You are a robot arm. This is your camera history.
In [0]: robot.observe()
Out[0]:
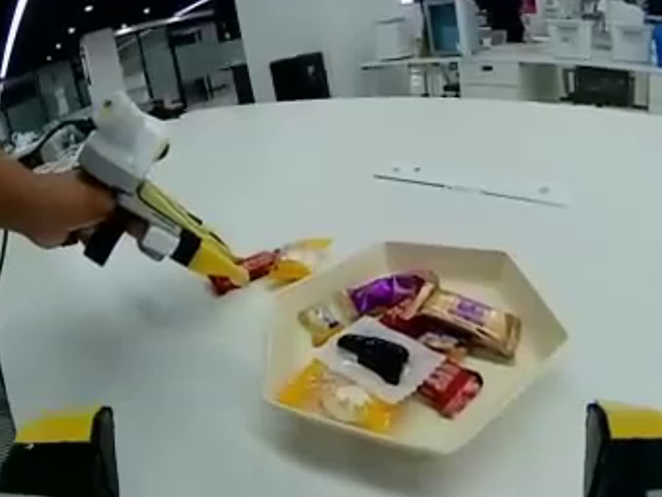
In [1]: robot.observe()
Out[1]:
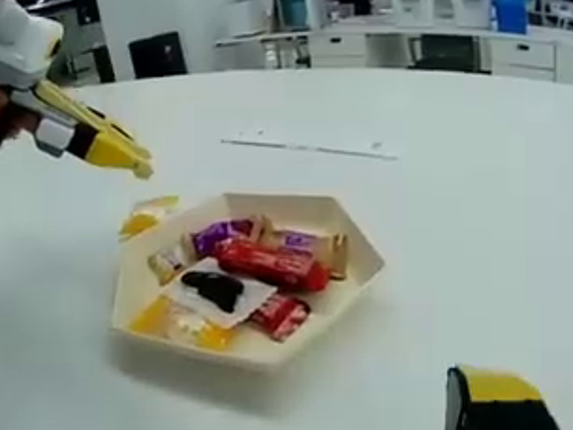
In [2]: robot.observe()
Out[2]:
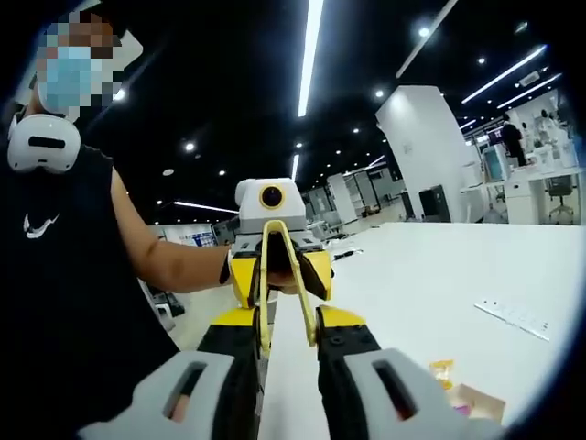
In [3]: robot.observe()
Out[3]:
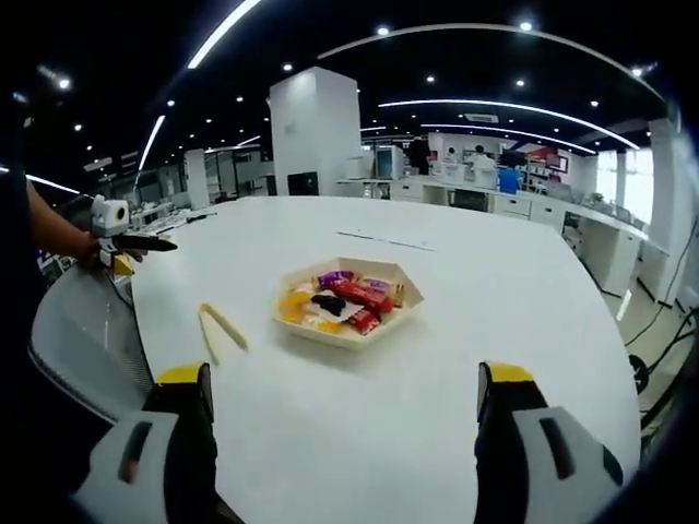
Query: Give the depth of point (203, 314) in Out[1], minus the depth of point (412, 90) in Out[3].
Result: -3.437 m
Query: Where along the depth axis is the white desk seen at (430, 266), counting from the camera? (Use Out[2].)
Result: Approximately 0.623 m
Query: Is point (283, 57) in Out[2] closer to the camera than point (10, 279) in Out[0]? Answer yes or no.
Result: No
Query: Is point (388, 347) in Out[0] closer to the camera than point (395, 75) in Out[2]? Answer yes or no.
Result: Yes
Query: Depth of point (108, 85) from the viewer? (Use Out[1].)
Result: Approximately 1.555 m
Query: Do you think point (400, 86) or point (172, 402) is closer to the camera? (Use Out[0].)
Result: Point (172, 402)
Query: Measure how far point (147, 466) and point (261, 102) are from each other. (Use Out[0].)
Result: Approximately 3.585 m
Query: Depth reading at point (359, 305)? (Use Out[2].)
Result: Approximately 0.614 m
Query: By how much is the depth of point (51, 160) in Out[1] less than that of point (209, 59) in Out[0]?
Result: 4.642 m
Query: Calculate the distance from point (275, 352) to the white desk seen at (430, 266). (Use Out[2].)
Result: Approximately 0.674 m
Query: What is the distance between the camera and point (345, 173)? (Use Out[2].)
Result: Approximately 5.477 m
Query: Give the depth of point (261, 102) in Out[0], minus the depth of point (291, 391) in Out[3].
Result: 3.269 m
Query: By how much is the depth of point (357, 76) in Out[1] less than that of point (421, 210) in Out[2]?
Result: 1.772 m
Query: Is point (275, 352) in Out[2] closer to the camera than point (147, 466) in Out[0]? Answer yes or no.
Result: No
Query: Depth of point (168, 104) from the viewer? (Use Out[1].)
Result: Approximately 0.991 m
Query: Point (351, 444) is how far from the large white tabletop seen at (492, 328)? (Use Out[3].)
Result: Approximately 0.235 m
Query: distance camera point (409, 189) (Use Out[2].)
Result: Approximately 2.952 m
